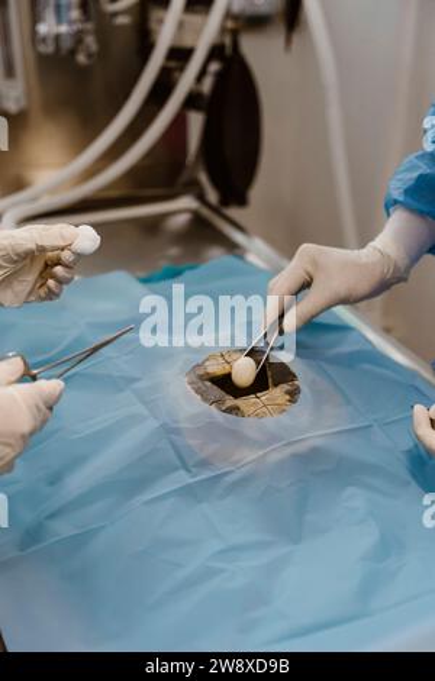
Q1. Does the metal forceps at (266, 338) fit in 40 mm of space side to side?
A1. yes

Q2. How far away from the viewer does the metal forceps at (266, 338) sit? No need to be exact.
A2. 102 cm

